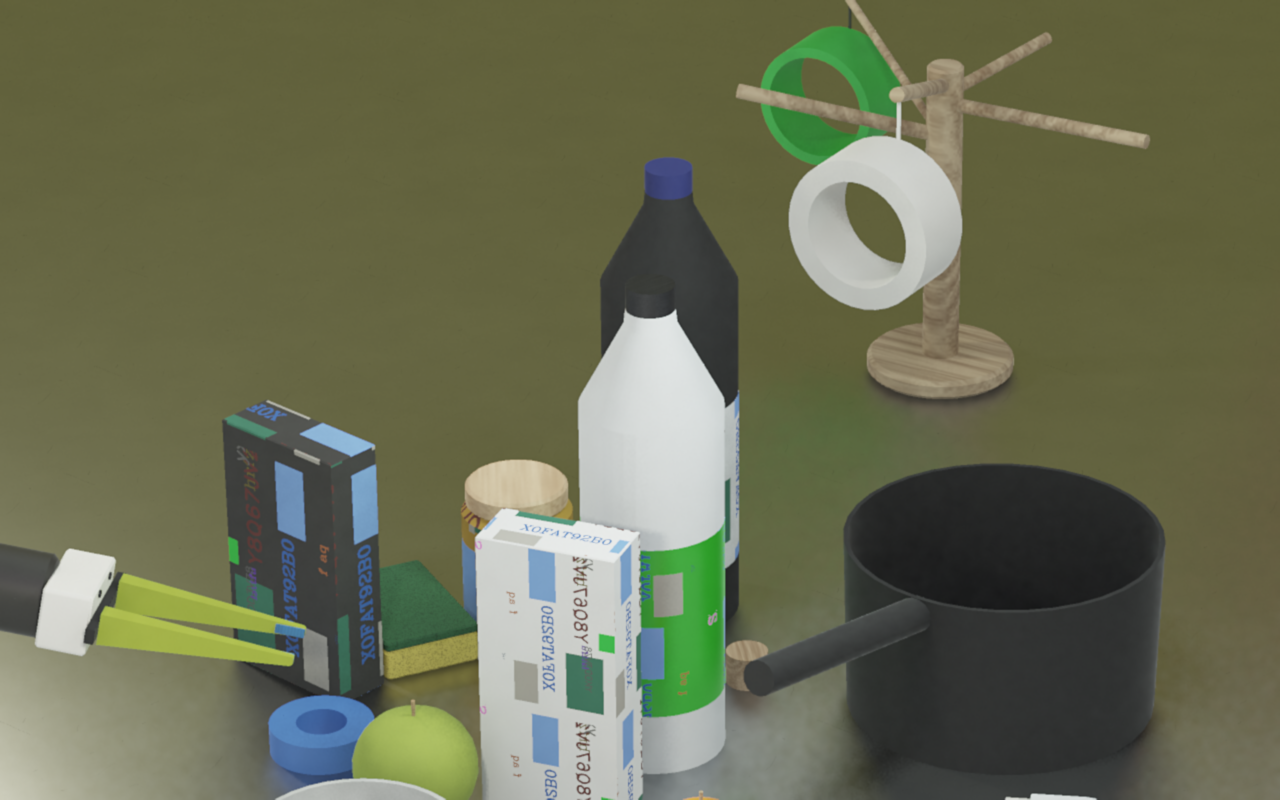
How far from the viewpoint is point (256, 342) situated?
354.6cm

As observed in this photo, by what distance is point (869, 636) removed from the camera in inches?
113.67

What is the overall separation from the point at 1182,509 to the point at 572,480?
418 millimetres

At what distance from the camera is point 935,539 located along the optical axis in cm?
311.4

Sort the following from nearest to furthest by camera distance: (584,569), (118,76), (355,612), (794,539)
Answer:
(584,569), (355,612), (794,539), (118,76)

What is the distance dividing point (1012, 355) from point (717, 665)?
589 millimetres

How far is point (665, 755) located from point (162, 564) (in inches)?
17.18

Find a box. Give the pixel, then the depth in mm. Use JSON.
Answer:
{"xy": [559, 659], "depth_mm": 2885}

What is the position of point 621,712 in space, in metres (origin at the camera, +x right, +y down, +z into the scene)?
(-0.011, 0.186, 2.895)

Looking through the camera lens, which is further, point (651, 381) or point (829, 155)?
point (829, 155)

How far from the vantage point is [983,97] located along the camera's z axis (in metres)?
3.952

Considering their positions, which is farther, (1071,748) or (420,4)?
(420,4)

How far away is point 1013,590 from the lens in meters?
3.136

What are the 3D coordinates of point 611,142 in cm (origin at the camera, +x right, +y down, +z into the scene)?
(-2.3, -20.6, 387.6)

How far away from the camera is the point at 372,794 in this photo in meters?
2.874

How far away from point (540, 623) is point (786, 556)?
392mm

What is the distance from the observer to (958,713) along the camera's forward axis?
2963mm

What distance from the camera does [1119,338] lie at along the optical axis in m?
3.538
